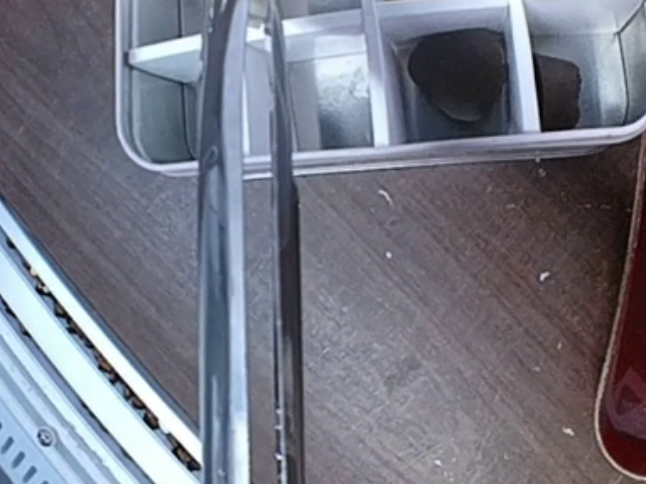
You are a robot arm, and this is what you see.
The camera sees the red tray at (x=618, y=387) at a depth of 0.197m.
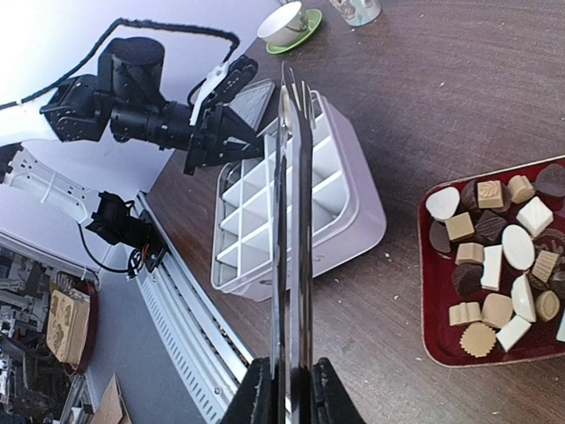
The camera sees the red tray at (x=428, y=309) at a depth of 0.228m.
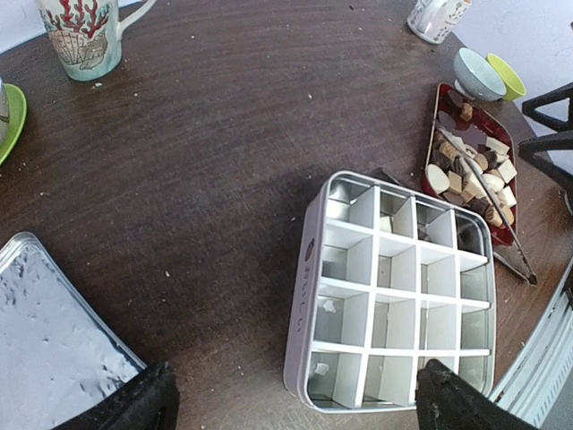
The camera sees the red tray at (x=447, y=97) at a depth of 0.398m.
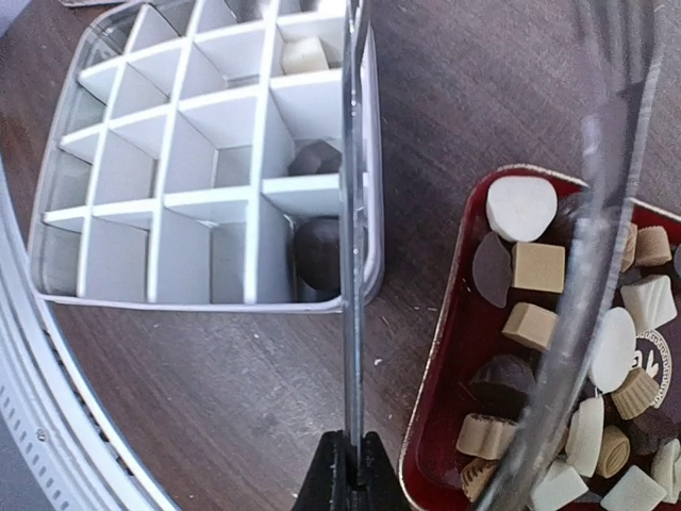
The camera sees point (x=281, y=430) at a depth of 0.165m.
